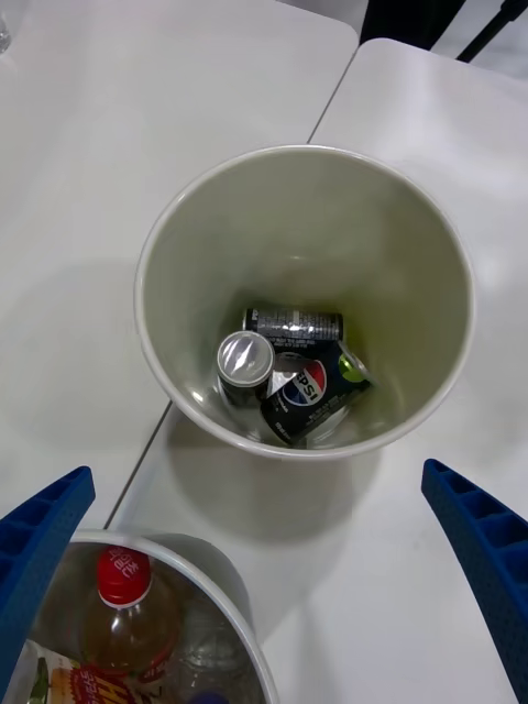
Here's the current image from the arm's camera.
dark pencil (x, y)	Can't see any dark pencil
upright can pixel	column 244, row 358
